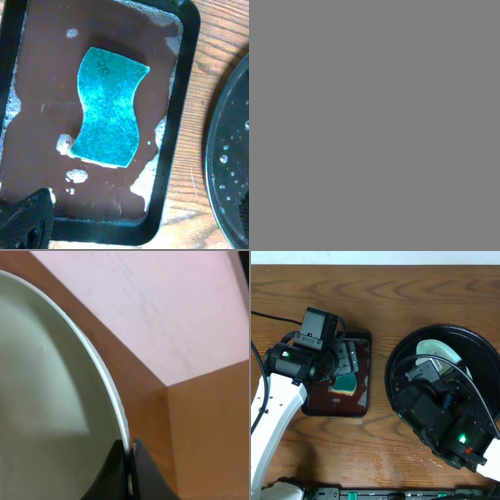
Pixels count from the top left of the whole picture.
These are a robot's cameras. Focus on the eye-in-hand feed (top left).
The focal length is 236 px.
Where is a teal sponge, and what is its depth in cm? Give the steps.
Position in the image: (107, 106)
Opposite edges: (100, 163), (116, 54)
Apparent size = √((116 - 100)² + (163 - 54)²) = 110 px
Real size ≈ 11.7 cm
Depth = focal length × real size / apparent size = 236 × 11.7 / 110 = 25.1 cm
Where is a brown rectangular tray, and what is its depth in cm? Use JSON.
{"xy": [38, 133], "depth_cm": 25.6}
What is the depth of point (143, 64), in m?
0.278
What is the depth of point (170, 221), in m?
0.303
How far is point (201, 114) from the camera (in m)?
0.303
